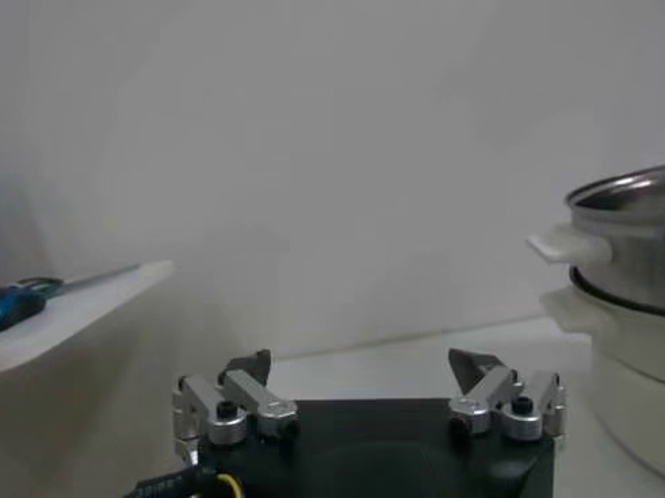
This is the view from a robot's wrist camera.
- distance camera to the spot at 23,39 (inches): 26.6
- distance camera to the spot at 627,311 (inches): 12.7
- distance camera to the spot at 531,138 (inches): 25.4
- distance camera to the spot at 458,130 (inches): 25.6
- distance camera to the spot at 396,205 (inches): 26.7
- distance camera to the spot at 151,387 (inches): 30.6
